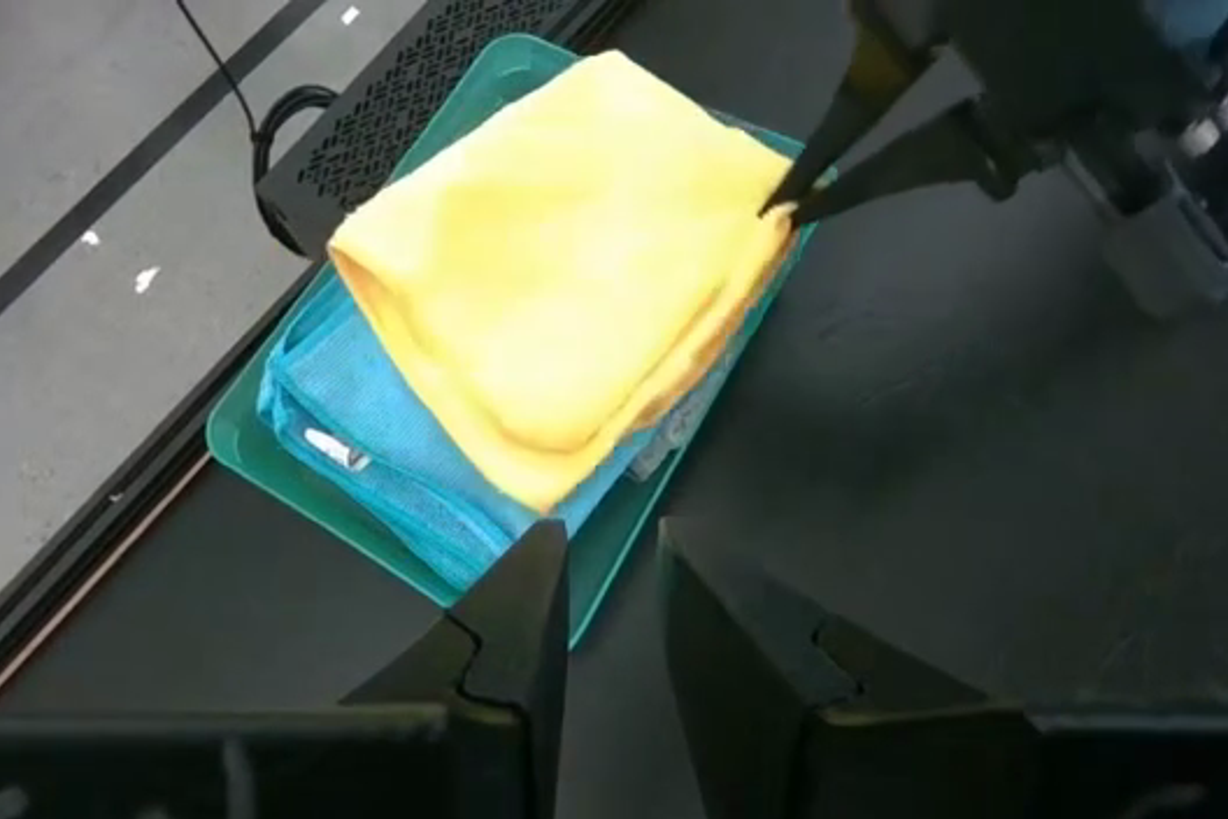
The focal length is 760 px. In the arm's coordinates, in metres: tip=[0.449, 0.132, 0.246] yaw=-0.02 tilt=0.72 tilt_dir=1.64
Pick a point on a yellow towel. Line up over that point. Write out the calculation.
Yellow towel: pixel (552, 278)
Where the gripper would land: (613, 667)
Gap right in the image ≈ -0.022 m
Gap up in the image ≈ 0.153 m
Image right, in the arm's axes = (cos(yaw), sin(yaw)) = (cos(-0.02), sin(-0.02)) = (1.000, -0.020)
Image up, in the arm's axes = (-sin(yaw), cos(yaw)) = (0.020, 1.000)
Move = gap right * image right + gap up * image up = -0.022 * (1.000, -0.020) + 0.153 * (0.020, 1.000) = (-0.019, 0.153) m
Goal = tip + move = (0.449, 0.132) + (-0.019, 0.153) = (0.430, 0.285) m
Length of the move = sqrt((-0.019)^2 + 0.153^2) = 0.154 m
Lined up before moving (within 0.02 m)? 0.154 >= 0.02, so no
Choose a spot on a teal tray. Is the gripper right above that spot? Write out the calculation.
Teal tray: pixel (240, 433)
Where the gripper would land: (613, 667)
Gap right in the image ≈ -0.161 m
Gap up in the image ≈ 0.095 m
Image right, in the arm's axes = (cos(yaw), sin(yaw)) = (cos(-0.02), sin(-0.02)) = (1.000, -0.020)
Image up, in the arm's axes = (-sin(yaw), cos(yaw)) = (0.020, 1.000)
Move = gap right * image right + gap up * image up = -0.161 * (1.000, -0.020) + 0.095 * (0.020, 1.000) = (-0.159, 0.098) m
Goal = tip + move = (0.449, 0.132) + (-0.159, 0.098) = (0.290, 0.230) m
Length of the move = sqrt((-0.159)^2 + 0.098^2) = 0.187 m
Lined up (within 0.02 m)? 0.187 >= 0.02, so no
